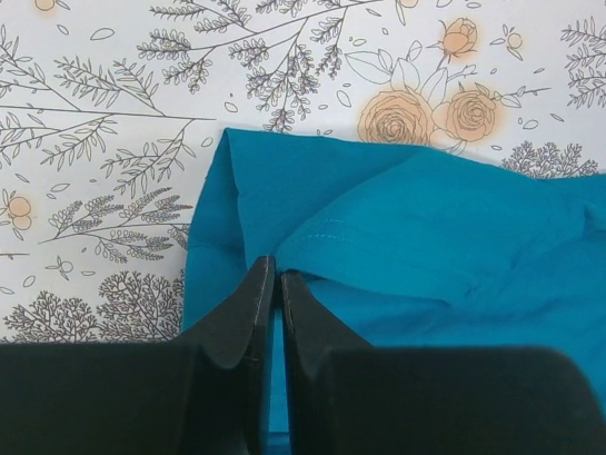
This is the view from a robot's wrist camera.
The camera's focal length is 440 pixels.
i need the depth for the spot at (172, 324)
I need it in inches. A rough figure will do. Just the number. 9
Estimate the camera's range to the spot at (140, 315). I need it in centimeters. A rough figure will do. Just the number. 22
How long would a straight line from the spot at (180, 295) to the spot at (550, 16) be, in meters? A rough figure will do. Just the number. 0.24
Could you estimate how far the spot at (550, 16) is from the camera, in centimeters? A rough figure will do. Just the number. 23
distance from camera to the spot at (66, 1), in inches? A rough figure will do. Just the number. 8
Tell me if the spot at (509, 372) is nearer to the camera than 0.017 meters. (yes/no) No.
